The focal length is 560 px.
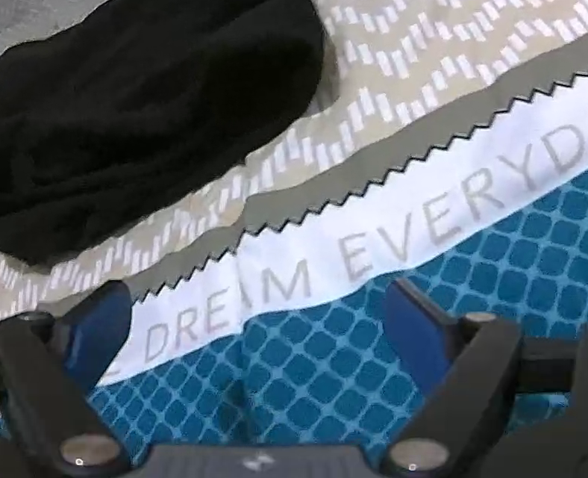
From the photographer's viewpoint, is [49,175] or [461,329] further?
[49,175]

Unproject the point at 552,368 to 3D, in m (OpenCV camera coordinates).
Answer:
(0.045, 0.024, 0.088)

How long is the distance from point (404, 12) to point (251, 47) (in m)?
0.08

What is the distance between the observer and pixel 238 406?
0.636 feet

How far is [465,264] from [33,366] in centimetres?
14.2

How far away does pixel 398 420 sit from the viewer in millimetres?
164

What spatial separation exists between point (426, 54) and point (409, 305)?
0.496ft

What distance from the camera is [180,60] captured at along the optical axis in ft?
0.82

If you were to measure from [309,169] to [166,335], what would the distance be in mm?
94

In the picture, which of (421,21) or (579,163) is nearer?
(579,163)

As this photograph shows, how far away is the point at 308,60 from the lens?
0.23 m

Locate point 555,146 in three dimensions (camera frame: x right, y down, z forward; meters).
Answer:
(0.091, -0.030, 0.176)

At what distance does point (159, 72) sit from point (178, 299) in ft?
0.36

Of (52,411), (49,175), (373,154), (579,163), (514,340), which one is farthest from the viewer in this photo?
(49,175)

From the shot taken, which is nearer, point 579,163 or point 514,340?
point 514,340

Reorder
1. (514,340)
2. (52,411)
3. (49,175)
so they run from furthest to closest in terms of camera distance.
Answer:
(49,175) > (514,340) > (52,411)

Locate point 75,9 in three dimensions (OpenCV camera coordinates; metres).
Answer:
(-0.241, -0.249, 0.541)

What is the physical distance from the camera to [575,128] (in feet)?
0.57

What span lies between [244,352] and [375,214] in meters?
0.07

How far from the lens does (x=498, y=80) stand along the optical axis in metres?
0.20

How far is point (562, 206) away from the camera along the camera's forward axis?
0.17 m

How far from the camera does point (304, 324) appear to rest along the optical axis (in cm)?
19.8

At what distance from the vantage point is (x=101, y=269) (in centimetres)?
28.3
